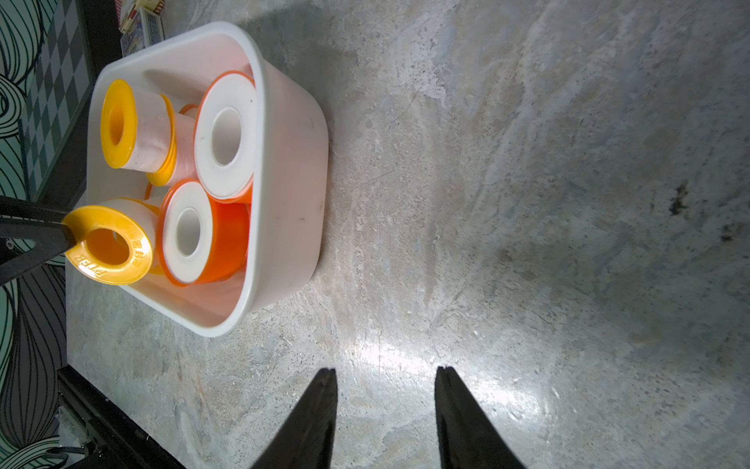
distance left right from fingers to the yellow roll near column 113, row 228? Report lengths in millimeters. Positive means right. -208
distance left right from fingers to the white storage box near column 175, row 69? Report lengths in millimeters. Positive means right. -144
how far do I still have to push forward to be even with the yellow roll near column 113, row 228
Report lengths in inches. 4.7
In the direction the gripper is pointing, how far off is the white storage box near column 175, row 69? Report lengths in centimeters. 14.8
